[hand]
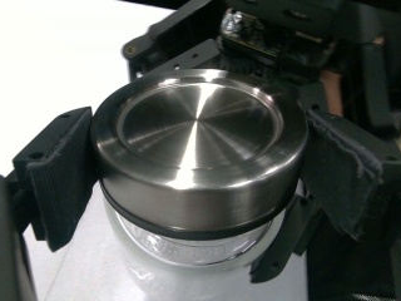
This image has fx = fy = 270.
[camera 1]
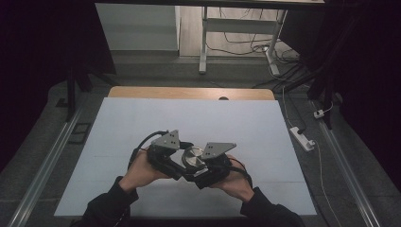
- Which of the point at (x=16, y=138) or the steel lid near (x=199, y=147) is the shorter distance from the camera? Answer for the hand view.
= steel lid near (x=199, y=147)
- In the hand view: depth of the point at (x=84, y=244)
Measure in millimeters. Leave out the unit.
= 225
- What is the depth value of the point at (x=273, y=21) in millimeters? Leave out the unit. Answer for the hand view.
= 108
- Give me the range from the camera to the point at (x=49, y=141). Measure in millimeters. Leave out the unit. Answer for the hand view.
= 74
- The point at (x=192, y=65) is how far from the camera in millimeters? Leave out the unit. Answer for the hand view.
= 126
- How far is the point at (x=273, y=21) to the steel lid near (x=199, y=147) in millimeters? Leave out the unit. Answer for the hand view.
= 63
